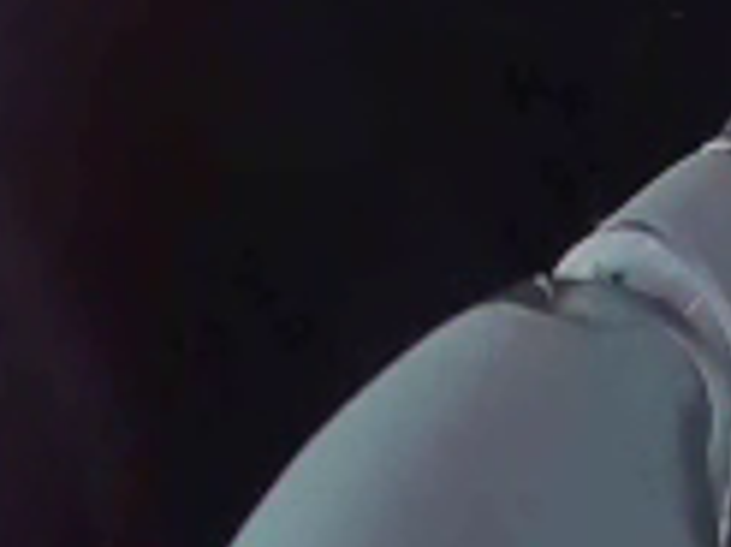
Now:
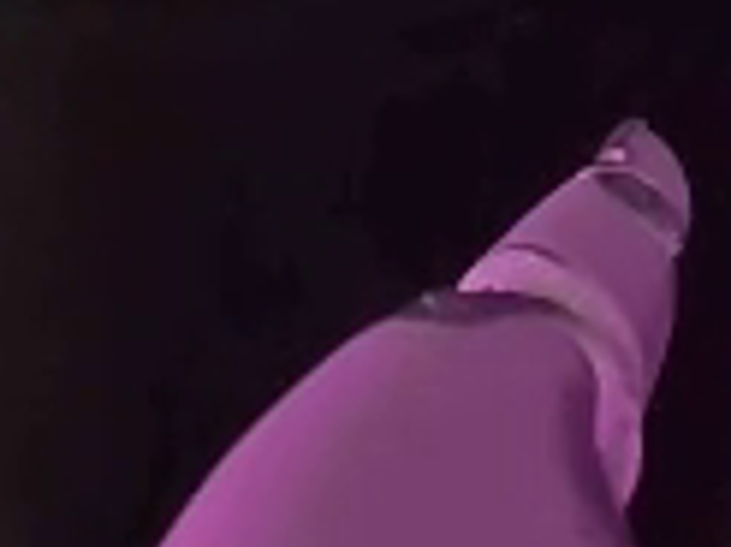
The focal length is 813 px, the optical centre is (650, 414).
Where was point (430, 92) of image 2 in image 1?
[573, 61]
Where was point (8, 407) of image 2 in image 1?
[97, 240]
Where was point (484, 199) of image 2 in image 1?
[608, 189]
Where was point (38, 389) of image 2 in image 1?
[129, 232]
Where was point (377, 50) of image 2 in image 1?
[527, 1]
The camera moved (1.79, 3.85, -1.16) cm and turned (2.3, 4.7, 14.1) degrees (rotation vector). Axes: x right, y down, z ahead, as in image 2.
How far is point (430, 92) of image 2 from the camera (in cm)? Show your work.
Same point in image 1: (573, 61)
Lens distortion: too large to triangulate
Estimated depth ≈ 61.0 cm
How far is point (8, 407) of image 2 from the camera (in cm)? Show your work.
Same point in image 1: (97, 240)
Lens distortion: too large to triangulate
Estimated depth ≈ 64.7 cm
